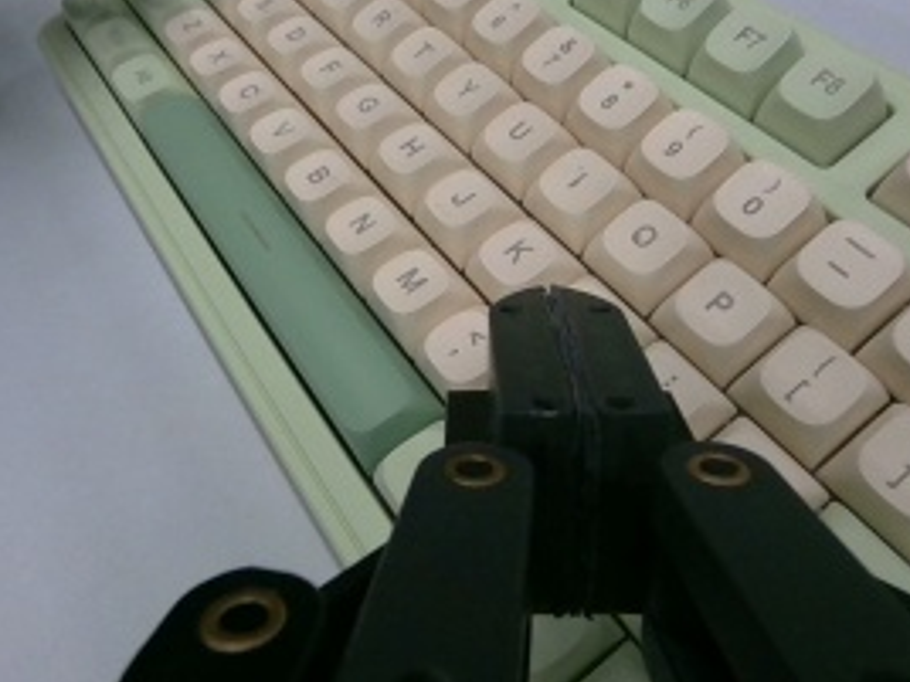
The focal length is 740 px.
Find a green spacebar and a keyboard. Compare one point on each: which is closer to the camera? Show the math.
Green spacebar: at (378, 402), depth ≈ 13.1 cm
Keyboard: at (432, 103), depth ≈ 16.8 cm
Compare the depths: 13.1 < 16.8
Closer to the camera: green spacebar
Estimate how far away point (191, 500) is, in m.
0.158
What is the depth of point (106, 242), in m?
0.204
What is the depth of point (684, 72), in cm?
16.0
